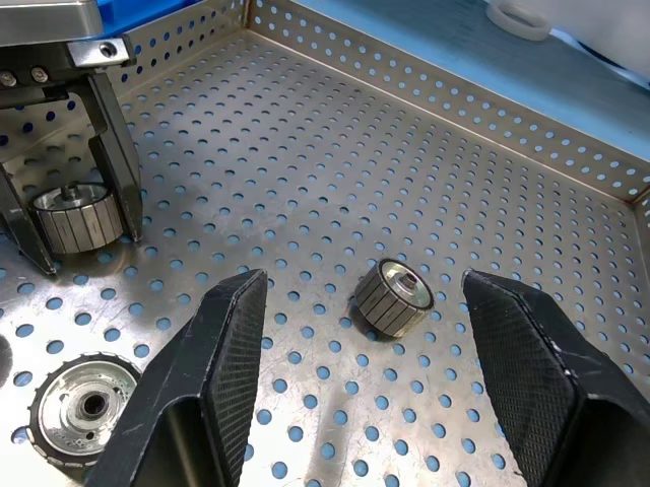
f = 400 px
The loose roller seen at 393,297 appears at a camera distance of 0.187 metres.
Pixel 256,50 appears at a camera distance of 0.353 metres.
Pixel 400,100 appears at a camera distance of 0.367 metres.
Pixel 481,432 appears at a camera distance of 0.186 metres.
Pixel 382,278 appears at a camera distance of 0.190 metres.
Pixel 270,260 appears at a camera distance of 0.216 metres.
